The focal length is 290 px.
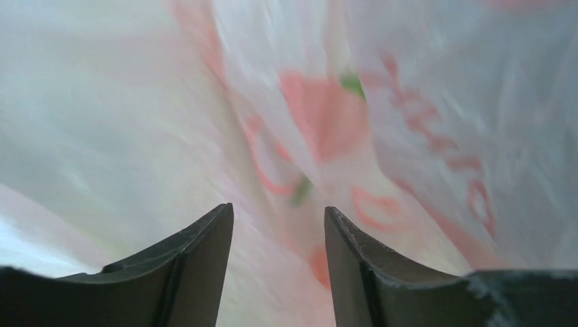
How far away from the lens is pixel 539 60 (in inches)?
9.22

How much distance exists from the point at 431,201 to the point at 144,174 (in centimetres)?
27.8

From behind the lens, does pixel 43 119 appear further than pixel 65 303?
Yes

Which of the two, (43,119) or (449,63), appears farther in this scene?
(43,119)

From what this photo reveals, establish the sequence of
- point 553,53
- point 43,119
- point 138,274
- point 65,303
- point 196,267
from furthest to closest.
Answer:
point 43,119
point 553,53
point 196,267
point 138,274
point 65,303

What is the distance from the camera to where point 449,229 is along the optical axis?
0.873 ft

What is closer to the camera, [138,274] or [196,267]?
[138,274]

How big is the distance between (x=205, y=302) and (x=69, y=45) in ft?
1.019

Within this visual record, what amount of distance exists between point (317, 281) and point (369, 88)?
0.190 meters

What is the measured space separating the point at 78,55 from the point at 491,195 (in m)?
0.412

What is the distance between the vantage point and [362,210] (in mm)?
274

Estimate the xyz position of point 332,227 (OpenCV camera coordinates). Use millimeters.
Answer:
(17, 27, 128)

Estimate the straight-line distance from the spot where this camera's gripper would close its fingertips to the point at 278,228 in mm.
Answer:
142

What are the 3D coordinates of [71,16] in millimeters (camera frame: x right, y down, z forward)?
(-216, -146, 281)

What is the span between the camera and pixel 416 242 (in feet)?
0.890

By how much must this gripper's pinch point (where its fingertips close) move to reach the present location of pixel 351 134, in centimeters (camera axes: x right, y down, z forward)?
(6.0, -5.3, 11.7)

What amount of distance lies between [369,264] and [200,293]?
0.194 feet

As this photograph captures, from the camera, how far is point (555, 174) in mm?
244

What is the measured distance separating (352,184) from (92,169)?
10.45 inches

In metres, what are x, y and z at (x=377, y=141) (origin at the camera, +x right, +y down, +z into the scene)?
(0.075, -0.022, 0.263)

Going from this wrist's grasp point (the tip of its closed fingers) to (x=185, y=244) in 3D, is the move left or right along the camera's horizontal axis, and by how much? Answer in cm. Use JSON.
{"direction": "left", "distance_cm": 2.6}

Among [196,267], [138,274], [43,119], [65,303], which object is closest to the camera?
[65,303]

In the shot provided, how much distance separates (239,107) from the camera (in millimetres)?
274

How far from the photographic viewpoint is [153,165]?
0.959ft

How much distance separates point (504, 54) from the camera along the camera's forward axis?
23.9 cm

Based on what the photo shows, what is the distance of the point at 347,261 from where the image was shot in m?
0.099

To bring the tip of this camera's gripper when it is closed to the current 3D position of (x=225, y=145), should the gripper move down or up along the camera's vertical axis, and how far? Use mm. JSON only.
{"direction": "up", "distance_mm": 44}
